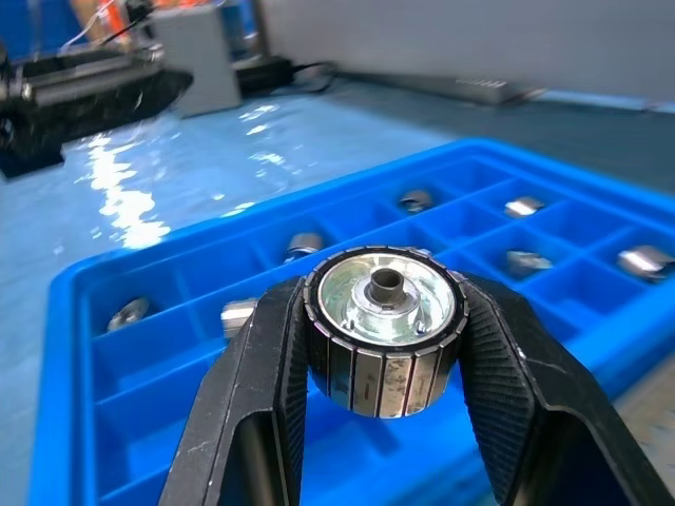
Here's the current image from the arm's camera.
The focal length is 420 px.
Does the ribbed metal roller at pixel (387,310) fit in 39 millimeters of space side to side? Yes.
